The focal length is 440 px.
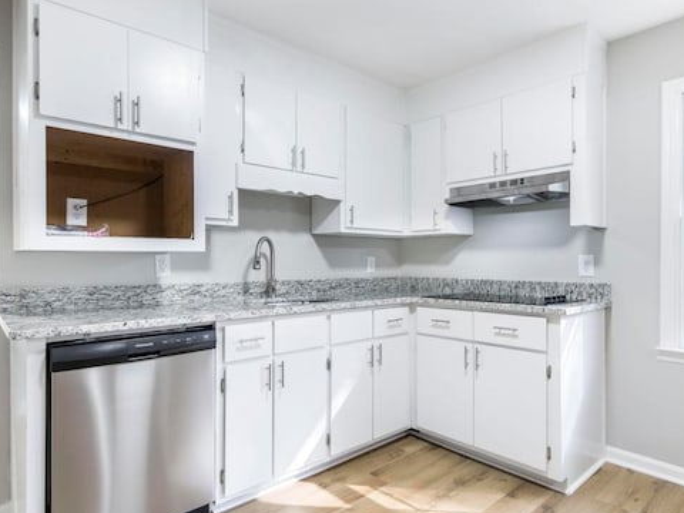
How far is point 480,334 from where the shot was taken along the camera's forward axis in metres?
2.65

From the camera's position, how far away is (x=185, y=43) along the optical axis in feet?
7.16

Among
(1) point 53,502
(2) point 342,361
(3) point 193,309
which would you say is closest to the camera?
(1) point 53,502

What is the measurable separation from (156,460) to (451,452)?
1.84 metres

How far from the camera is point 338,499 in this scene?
229 cm

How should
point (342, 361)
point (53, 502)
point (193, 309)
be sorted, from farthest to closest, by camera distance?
point (342, 361) > point (193, 309) > point (53, 502)

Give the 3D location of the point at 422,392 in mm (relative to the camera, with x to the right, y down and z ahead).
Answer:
(548, 927, 3004)

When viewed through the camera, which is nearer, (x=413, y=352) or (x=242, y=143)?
(x=242, y=143)

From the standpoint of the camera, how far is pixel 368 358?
2.78 m

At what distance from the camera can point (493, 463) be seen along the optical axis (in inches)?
105

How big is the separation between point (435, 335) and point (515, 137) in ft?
4.53

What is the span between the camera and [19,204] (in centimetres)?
195

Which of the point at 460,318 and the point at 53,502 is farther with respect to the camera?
the point at 460,318

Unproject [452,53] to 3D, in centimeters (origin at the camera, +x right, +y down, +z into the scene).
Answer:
(74, -136, 294)

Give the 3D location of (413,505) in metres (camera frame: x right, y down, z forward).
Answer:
(0.36, 1.26, 2.24)

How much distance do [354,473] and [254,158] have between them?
193 centimetres

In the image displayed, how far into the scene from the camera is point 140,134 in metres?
2.07

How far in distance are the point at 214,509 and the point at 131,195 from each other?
157 centimetres

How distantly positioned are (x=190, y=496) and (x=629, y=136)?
311 cm

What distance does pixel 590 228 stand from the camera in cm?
278

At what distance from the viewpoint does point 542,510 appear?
219 centimetres

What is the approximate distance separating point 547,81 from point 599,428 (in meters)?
2.13

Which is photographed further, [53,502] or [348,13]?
[348,13]
